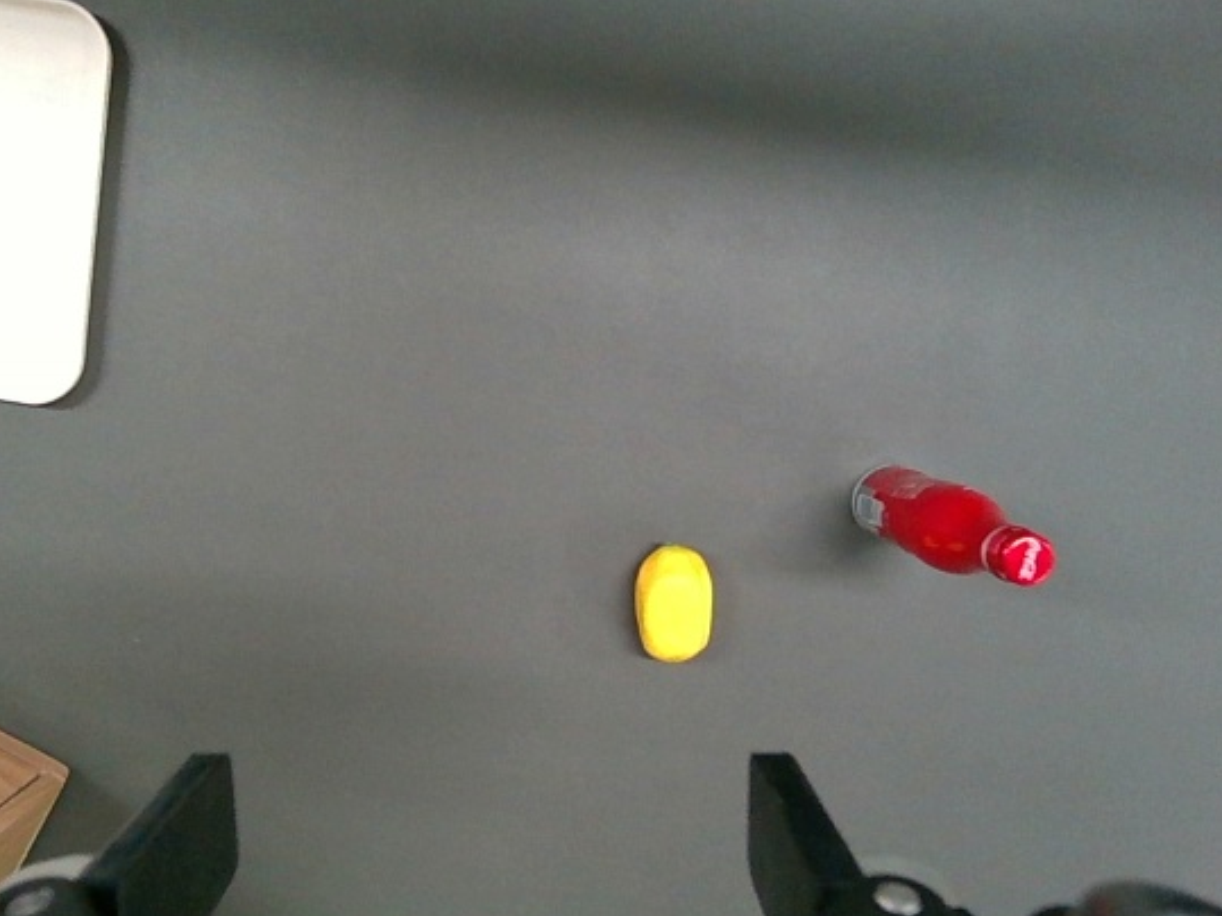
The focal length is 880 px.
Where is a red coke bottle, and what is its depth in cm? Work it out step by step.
Pixel: (937, 520)
Endpoints: (937, 568), (969, 488)
Apparent span = √((969 - 937)² + (568 - 488)²) = 86 px
Physical span ≈ 4.9 cm
Depth = focal length × physical span / apparent span = 880 × 4.9 / 86 = 50.1 cm
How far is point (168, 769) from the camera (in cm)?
63.3
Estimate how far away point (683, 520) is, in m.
0.610
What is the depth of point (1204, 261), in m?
0.588
